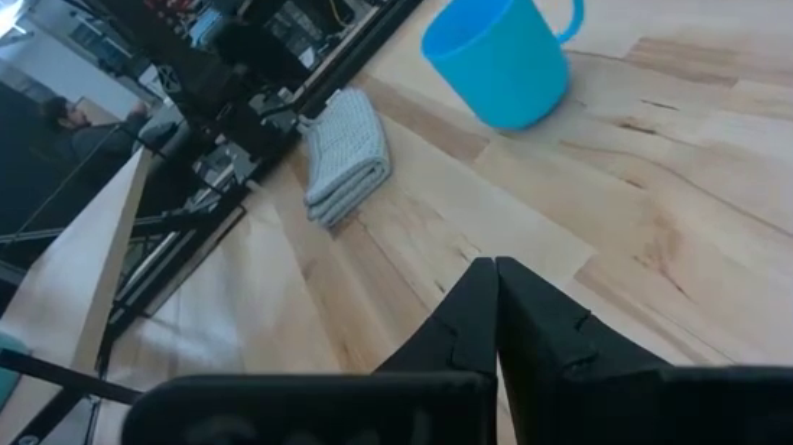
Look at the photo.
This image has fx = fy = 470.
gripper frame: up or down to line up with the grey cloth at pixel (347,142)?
Down.
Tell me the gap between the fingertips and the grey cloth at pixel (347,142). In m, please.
Roughly 0.424 m.
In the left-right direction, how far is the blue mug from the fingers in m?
Right by 0.020 m.
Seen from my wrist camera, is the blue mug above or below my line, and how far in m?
Up by 0.038 m.
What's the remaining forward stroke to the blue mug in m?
Roughly 0.235 m.
